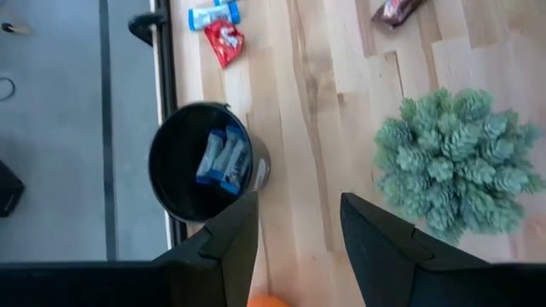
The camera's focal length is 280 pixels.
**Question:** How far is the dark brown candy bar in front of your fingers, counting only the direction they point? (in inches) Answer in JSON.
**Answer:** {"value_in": 12.1}

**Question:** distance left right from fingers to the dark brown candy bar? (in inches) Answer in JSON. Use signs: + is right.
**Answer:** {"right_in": 5.9}

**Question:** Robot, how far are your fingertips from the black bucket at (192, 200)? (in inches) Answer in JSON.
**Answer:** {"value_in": 12.1}

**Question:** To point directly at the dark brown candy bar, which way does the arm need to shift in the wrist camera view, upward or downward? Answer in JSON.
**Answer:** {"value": "up"}

